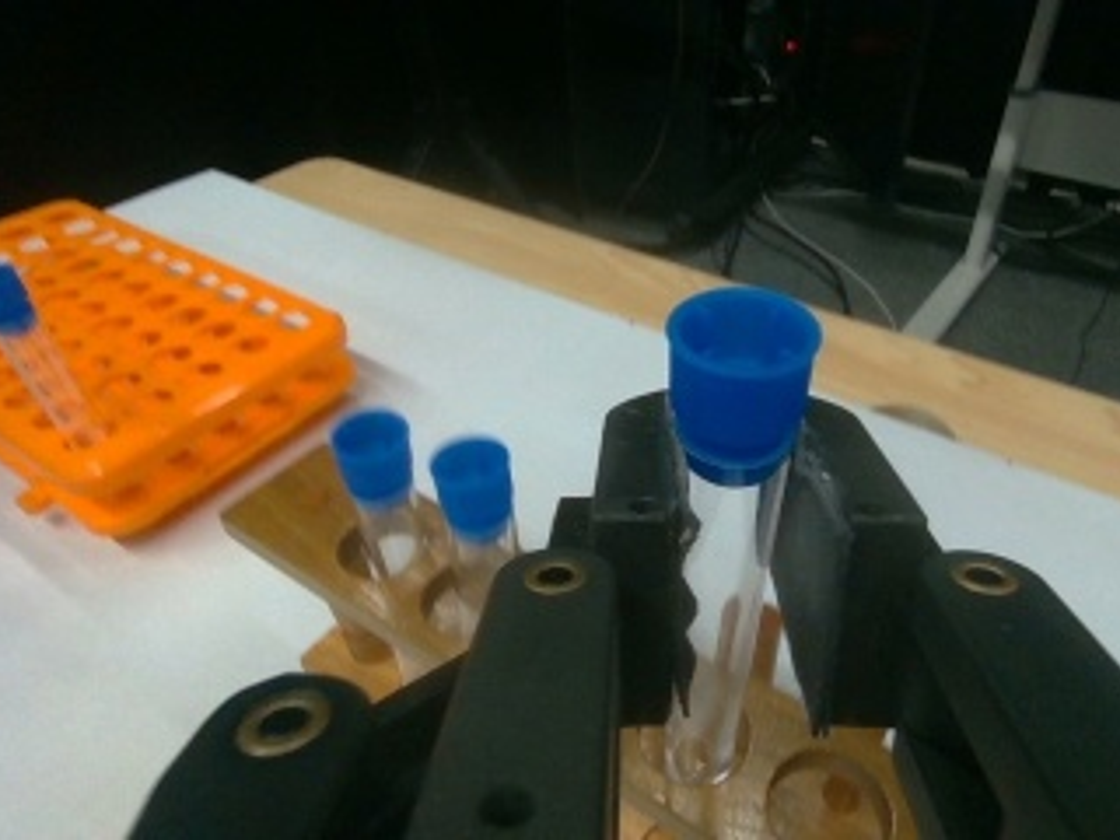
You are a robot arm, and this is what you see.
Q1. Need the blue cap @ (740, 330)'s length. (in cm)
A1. The true length of the blue cap @ (740, 330), not its pixel size, is 1.9 centimetres.

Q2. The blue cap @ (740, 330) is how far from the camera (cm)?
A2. The camera sees the blue cap @ (740, 330) at a depth of 7.1 centimetres.

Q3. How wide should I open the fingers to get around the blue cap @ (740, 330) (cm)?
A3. The span of the blue cap @ (740, 330) from edge to edge is 1.2 centimetres.

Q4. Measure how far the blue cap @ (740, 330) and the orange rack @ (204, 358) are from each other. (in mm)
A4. A string stretched from the blue cap @ (740, 330) to the orange rack @ (204, 358) would measure 315 millimetres.

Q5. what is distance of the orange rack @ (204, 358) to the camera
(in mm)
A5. The camera sees the orange rack @ (204, 358) at a depth of 318 millimetres.

